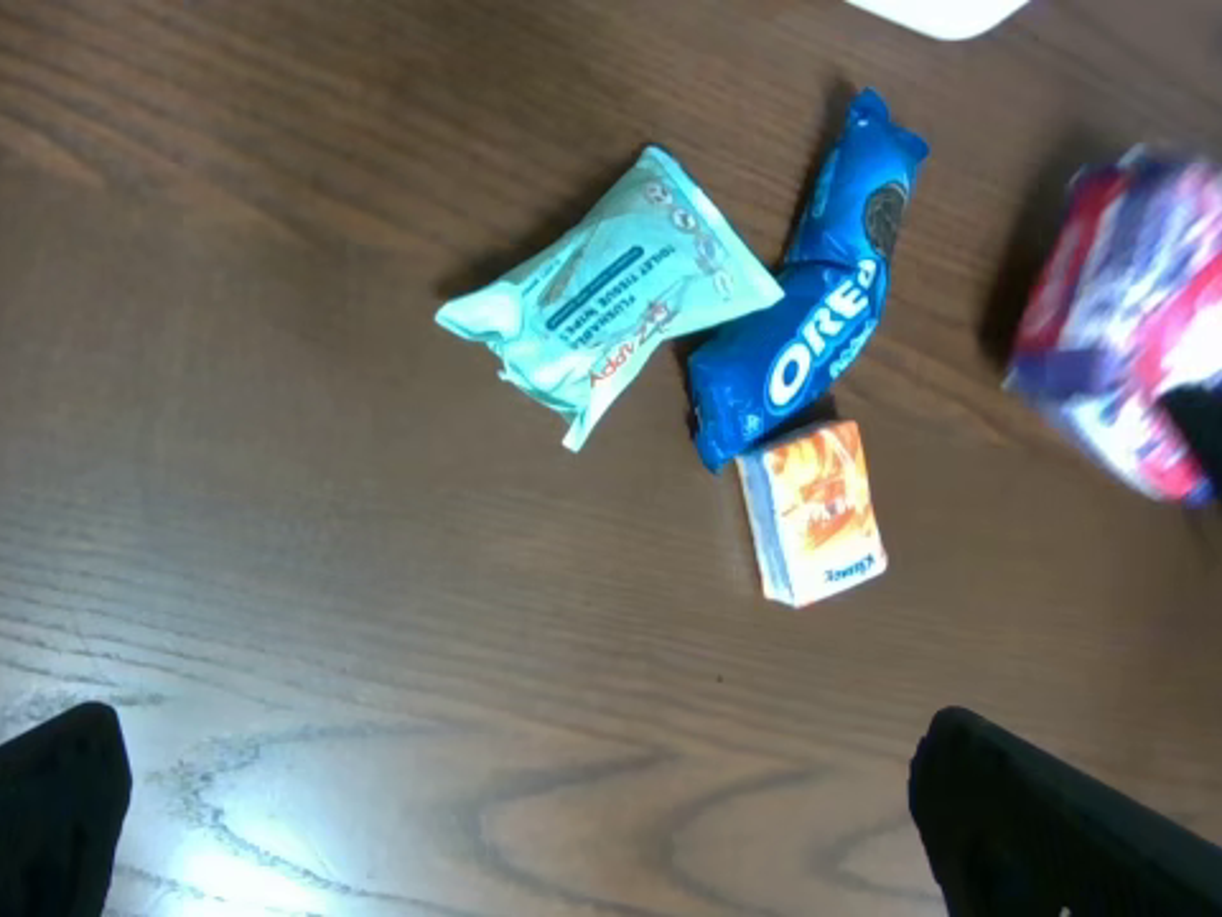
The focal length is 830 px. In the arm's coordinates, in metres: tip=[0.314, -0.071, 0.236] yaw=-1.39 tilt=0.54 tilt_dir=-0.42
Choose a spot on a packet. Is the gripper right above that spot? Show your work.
Packet: pixel (653, 271)
Where the gripper would land: (313, 535)
Offset right in the image ≈ 0.123 m
Offset up in the image ≈ 0.104 m
Image right, in the arm's axes = (cos(yaw), sin(yaw)) = (cos(-1.39), sin(-1.39)) = (0.180, -0.984)
Image up, in the arm's axes = (-sin(yaw), cos(yaw)) = (0.984, 0.180)
Move = offset right · image right + offset up · image up = 0.123 · (0.180, -0.984) + 0.104 · (0.984, 0.180) = (0.124, -0.102) m
New position = tip + move = (0.314, -0.071) + (0.124, -0.102) = (0.438, -0.173) m
Distance to move = √(0.124² + (-0.102)²) = 0.161 m
Lined up (within 0.02 m)? 0.161 ≥ 0.02, so no
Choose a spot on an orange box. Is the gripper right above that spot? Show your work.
Orange box: pixel (805, 485)
Where the gripper would land: (313, 535)
Offset right in the image ≈ 0.206 m
Offset up in the image ≈ 0.020 m
Image right, in the arm's axes = (cos(yaw), sin(yaw)) = (cos(-1.39), sin(-1.39)) = (0.180, -0.984)
Image up, in the arm's axes = (-sin(yaw), cos(yaw)) = (0.984, 0.180)
Move = offset right · image right + offset up · image up = 0.206 · (0.180, -0.984) + 0.020 · (0.984, 0.180) = (0.057, -0.199) m
New position = tip + move = (0.314, -0.071) + (0.057, -0.199) = (0.371, -0.270) m
Distance to move = √(0.057² + (-0.199)²) = 0.207 m
Lined up (within 0.02 m)? 0.207 ≥ 0.02, so no
